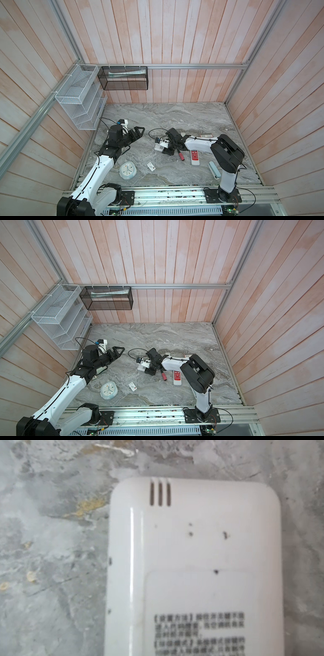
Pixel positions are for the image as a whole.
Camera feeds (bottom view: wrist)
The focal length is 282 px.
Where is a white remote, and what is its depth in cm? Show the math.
Location: (192, 546)
Edge pixels: (105, 628), (283, 628)
Apparent span = 283 - 105 = 178 px
Actual span ≈ 5.2 cm
Distance from the camera = focal length * actual span / apparent span = 282 * 5.2 / 178 = 8.2 cm
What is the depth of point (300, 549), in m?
0.109
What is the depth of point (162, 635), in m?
0.078
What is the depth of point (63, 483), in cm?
10.4
